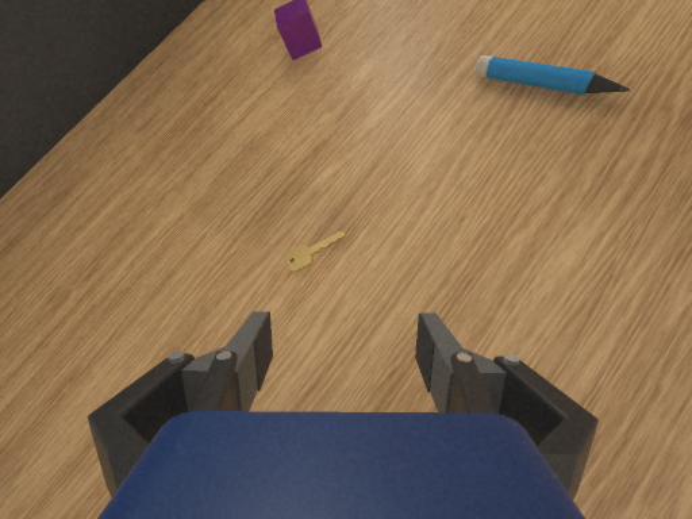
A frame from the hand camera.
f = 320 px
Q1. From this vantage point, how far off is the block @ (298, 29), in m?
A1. Around 0.332 m

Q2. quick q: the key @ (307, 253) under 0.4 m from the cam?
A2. Yes

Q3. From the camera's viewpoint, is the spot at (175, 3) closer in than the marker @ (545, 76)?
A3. No

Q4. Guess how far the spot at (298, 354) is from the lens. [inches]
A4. Around 8.5 in

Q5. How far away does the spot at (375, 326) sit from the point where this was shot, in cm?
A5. Around 20.8 cm

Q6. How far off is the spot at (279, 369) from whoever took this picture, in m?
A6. Around 0.217 m

